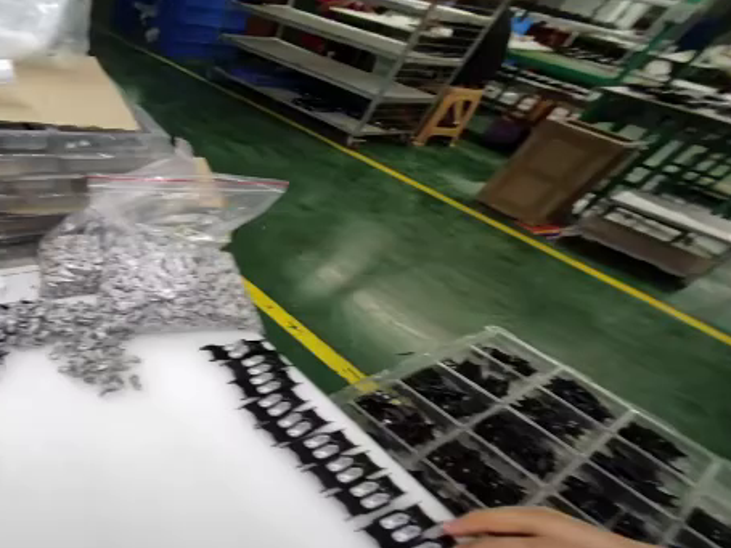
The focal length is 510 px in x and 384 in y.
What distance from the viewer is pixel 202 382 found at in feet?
1.19

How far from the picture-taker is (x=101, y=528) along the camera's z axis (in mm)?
238

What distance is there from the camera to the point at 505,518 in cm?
34.1

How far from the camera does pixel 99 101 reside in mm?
426

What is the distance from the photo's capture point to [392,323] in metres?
1.95

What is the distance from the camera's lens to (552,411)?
83.7cm

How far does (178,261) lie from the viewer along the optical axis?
1.263ft

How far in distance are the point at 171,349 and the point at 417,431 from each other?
39.3cm

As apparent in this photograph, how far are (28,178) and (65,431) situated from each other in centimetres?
27.6

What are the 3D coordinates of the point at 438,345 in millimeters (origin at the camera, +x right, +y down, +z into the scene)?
(220, 321, 1909)

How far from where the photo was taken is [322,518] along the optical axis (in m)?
0.31

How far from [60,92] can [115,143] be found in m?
0.09

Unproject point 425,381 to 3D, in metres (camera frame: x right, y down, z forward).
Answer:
(0.075, 0.196, 0.767)

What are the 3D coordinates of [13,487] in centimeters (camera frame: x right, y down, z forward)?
(-19.1, 16.3, 23.1)

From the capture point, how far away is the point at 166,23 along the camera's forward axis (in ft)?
13.05
